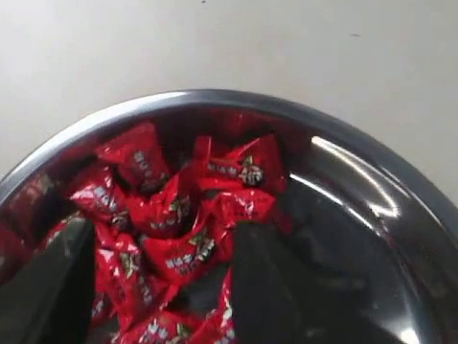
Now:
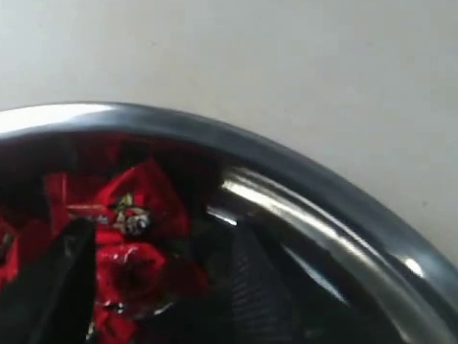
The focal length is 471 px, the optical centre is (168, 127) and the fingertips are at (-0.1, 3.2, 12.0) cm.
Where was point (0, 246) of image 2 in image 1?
[157, 181]
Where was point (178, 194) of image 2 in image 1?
[281, 162]
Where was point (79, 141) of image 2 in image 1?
[225, 115]
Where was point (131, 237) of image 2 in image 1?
[249, 185]
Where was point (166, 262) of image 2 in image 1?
[275, 201]
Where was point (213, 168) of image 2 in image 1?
[308, 146]
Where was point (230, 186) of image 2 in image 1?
[316, 161]
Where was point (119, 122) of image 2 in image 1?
[254, 105]
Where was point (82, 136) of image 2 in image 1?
[228, 112]
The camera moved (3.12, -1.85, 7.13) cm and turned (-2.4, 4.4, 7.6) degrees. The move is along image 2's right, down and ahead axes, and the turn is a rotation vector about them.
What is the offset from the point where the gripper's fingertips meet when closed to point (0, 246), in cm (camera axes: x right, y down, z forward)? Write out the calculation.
Match in image 1: (157, 181)
Lens distortion: small
With the camera's turn undone = (157, 181) rotated by (2.4, -4.4, -7.6) degrees = (127, 165)
Disparity in x = 127 − 0 = 127 px
Pixels from centre = 127 − 168 = -41 px
Depth = (focal length × move right − pixels from centre × move ahead) / disparity = (471 × 3.12 − (-41) × 7.13) / 127 = (1469.52 − (-292.33)) / 127 = 1761.85 / 127 = 13.9 cm
Right of the camera = (x − centre x) × depth / focal length = (0 − 168) × 13.9 / 471 = -5.0 cm
Down from the camera = (y − centre y) × depth / focal length = (246 − 127) × 13.9 / 471 = 3.5 cm
From the fingertips = (right, down, depth) − fingertips = (-5.0, 3.5, 13.9) − (-0.1, 3.2, 12.0) = (-4.9, 0.3, 1.9) cm
Between the fingers? no
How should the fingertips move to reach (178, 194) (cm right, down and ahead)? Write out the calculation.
Match in image 1: (281, 162)
Lens distortion: small
With the camera's turn undone = (281, 162) rotated by (2.4, -4.4, -7.6) degrees = (246, 129)
Disparity in x = 246 − 178 = 68 px
Pixels from centre = 246 − 168 = 78 px
Depth = (focal length × move right − pixels from centre × move ahead) / disparity = (471 × 3.12 − 78 × 7.13) / 68 = (1469.52 − 556.14) / 68 = 913.38 / 68 = 13.4 cm
Right of the camera = (x − centre x) × depth / focal length = (178 − 168) × 13.4 / 471 = 0.3 cm
Down from the camera = (y − centre y) × depth / focal length = (194 − 127) × 13.4 / 471 = 1.9 cm
From the fingertips = (right, down, depth) − fingertips = (0.3, 1.9, 13.4) − (-0.1, 3.2, 12.0) = (0.4, -1.3, 1.4) cm
Between the fingers? no
